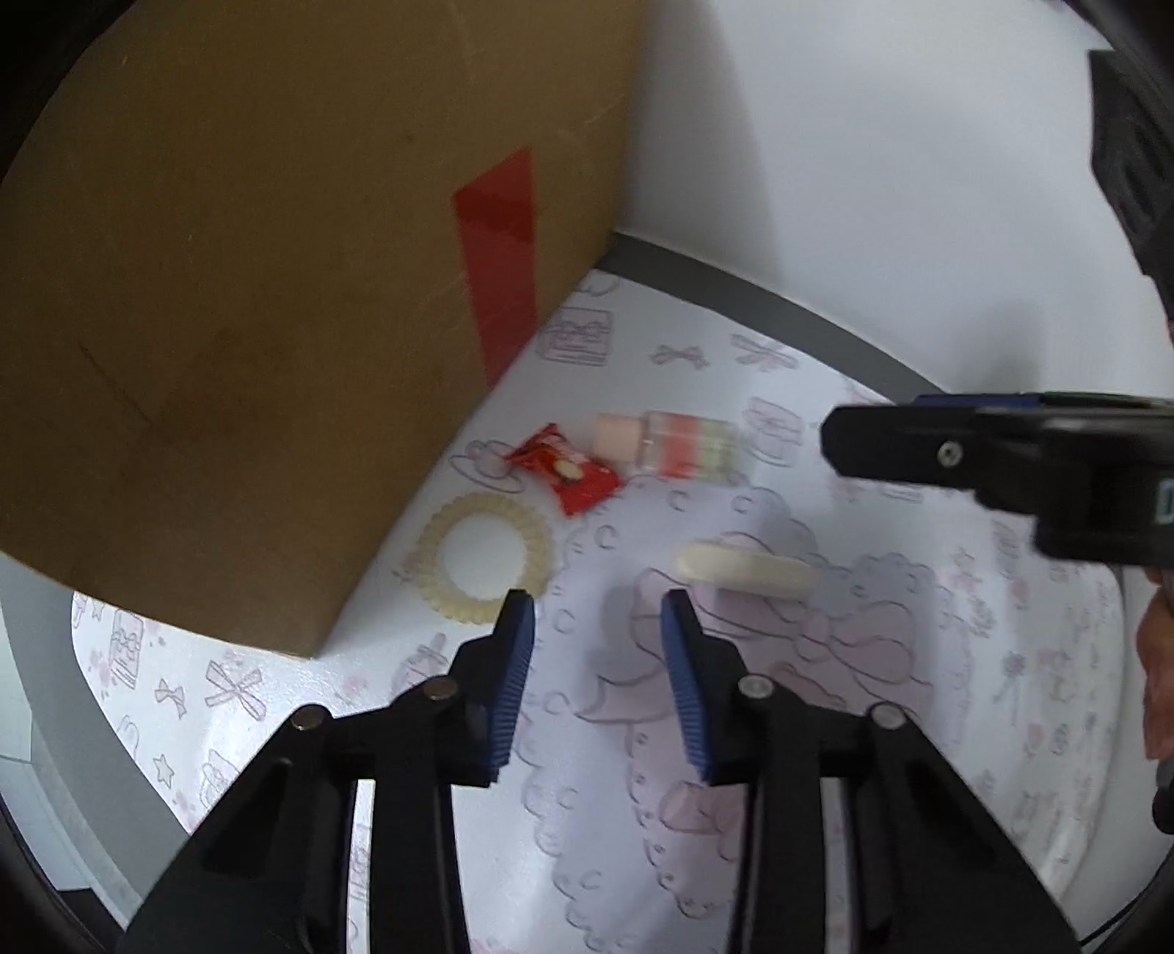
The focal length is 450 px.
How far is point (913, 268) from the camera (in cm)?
19.0
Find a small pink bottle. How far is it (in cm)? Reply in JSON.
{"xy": [676, 445], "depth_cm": 17.9}
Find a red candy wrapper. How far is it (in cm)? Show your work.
Position in the image: (562, 470)
Opposite edges: (529, 438), (600, 502)
Apparent size = √((600 - 529)² + (502 - 438)²) = 96 px
Physical size ≈ 3.9 cm
Distance from the camera = focal length × physical size / apparent size = 450 × 3.9 / 96 = 18.3 cm
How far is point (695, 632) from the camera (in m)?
0.101
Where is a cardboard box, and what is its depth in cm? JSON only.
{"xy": [279, 279], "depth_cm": 7.1}
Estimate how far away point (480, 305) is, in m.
0.154
